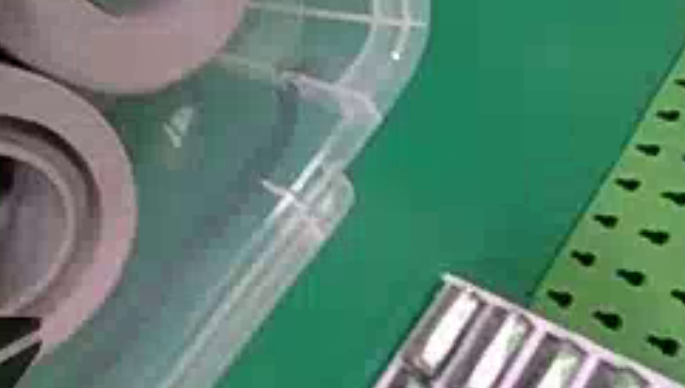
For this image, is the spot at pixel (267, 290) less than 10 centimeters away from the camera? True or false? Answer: false
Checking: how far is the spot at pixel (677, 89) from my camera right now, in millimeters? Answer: ~709 millimeters
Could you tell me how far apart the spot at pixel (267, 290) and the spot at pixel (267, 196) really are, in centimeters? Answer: ~3.3 centimeters
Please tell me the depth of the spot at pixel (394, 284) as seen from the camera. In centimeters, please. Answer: ~49.2 centimeters
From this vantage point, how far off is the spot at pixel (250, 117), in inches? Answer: ~9.6 inches
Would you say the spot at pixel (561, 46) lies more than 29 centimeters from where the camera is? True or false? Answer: true
